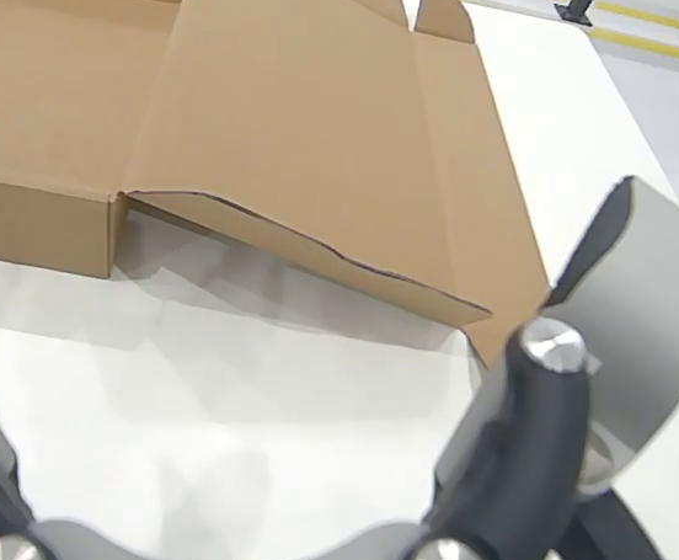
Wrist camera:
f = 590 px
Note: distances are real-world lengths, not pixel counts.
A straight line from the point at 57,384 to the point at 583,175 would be 399mm long.
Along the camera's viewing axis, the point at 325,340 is 326mm out.
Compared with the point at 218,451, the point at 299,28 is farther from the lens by 139mm.
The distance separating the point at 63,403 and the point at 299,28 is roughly 301mm.
